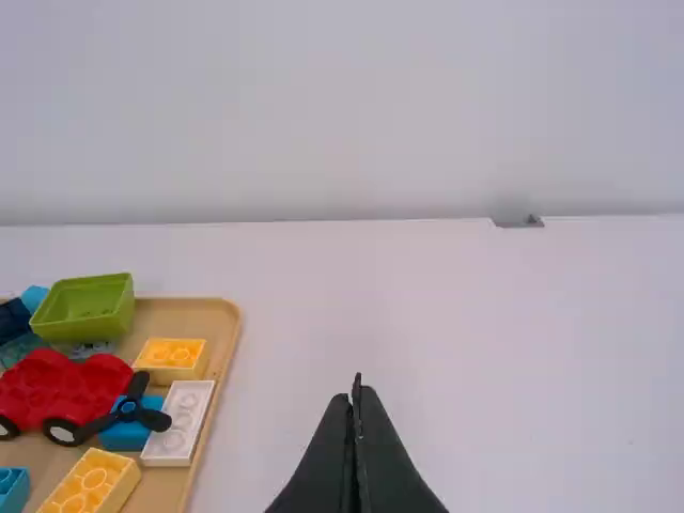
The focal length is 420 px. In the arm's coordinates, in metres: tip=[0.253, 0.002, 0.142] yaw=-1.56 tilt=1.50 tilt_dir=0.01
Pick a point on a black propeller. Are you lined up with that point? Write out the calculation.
Black propeller: pixel (130, 409)
Spot straight below the gripper: below the picture
Error right in the picture ≈ -0.149 m
Error up in the picture ≈ 0.126 m
Picture right, in the arm's axes = (cos(yaw), sin(yaw)) = (cos(-1.56), sin(-1.56)) = (0.011, -1.000)
Picture up, in the arm's axes = (-sin(yaw), cos(yaw)) = (1.000, 0.011)
Move = error right × picture right + error up × picture up = -0.149 × (0.011, -1.000) + 0.126 × (1.000, 0.011) = (0.124, 0.150) m
Target = tip + move = (0.253, 0.002) + (0.124, 0.150) = (0.377, 0.152) m
Distance to move = √(0.124² + 0.150²) = 0.195 m
Lined up (within 0.02 m)? 0.195 ≥ 0.02, so no
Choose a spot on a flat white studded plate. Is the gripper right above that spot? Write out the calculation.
Flat white studded plate: pixel (180, 424)
Spot straight below the gripper: below the picture
Error right in the picture ≈ -0.120 m
Error up in the picture ≈ 0.126 m
Picture right, in the arm's axes = (cos(yaw), sin(yaw)) = (cos(-1.56), sin(-1.56)) = (0.011, -1.000)
Picture up, in the arm's axes = (-sin(yaw), cos(yaw)) = (1.000, 0.011)
Move = error right × picture right + error up × picture up = -0.120 × (0.011, -1.000) + 0.126 × (1.000, 0.011) = (0.125, 0.121) m
Target = tip + move = (0.253, 0.002) + (0.125, 0.121) = (0.378, 0.123) m
Distance to move = √(0.125² + 0.121²) = 0.174 m
Lined up (within 0.02 m)? 0.174 ≥ 0.02, so no
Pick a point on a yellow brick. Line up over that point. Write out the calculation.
Yellow brick: pixel (171, 355)
Spot straight below the gripper: below the picture
Error right in the picture ≈ -0.143 m
Error up in the picture ≈ 0.182 m
Picture right, in the arm's axes = (cos(yaw), sin(yaw)) = (cos(-1.56), sin(-1.56)) = (0.011, -1.000)
Picture up, in the arm's axes = (-sin(yaw), cos(yaw)) = (1.000, 0.011)
Move = error right × picture right + error up × picture up = -0.143 × (0.011, -1.000) + 0.182 × (1.000, 0.011) = (0.180, 0.145) m
Target = tip + move = (0.253, 0.002) + (0.180, 0.145) = (0.433, 0.147) m
Distance to move = √(0.180² + 0.145²) = 0.231 m
Lined up already (within 0.02 m)? 0.231 ≥ 0.02, so no
